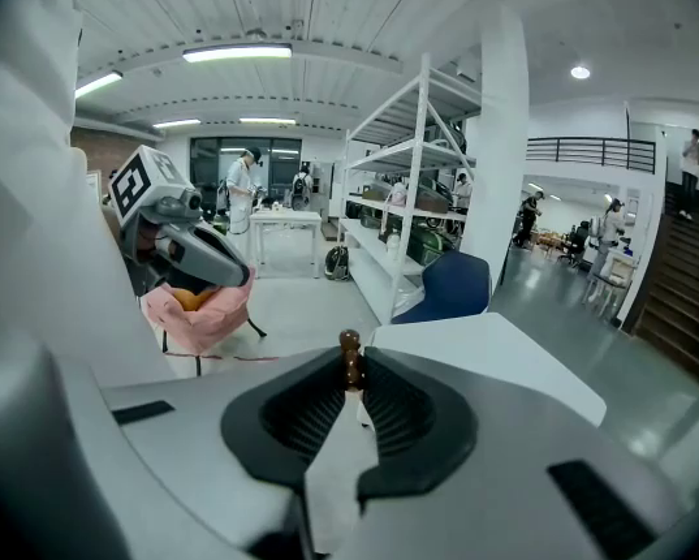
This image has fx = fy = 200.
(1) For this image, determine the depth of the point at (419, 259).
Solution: The depth is 144.9 cm.
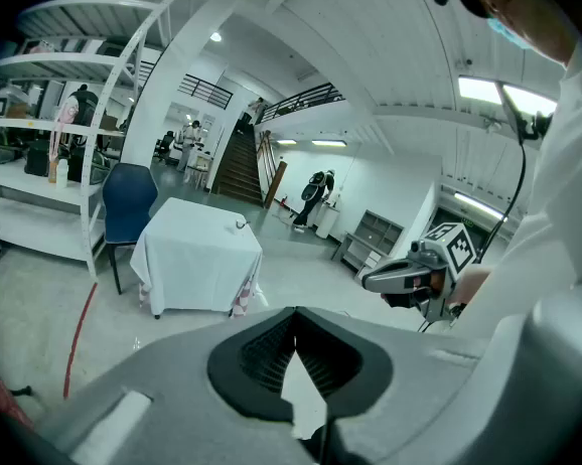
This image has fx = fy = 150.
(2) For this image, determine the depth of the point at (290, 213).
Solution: The depth is 427.3 cm.
